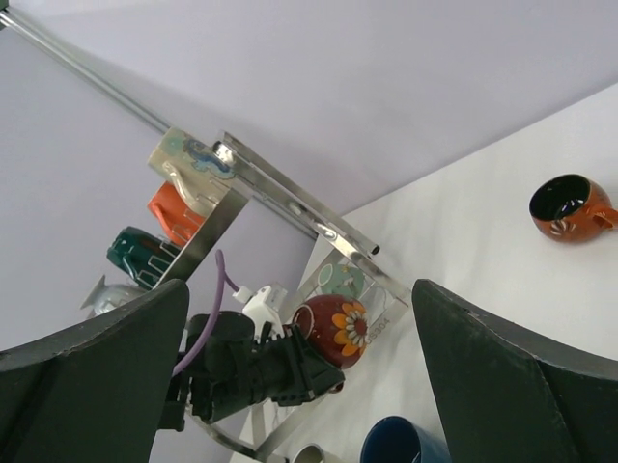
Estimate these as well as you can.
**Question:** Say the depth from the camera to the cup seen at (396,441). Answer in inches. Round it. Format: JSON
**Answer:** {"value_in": 18}

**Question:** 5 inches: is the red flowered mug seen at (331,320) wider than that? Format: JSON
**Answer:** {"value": false}

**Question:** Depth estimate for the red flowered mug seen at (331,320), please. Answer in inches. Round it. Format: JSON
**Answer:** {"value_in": 21}

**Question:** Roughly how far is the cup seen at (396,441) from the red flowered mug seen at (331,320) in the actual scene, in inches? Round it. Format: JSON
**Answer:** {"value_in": 7}

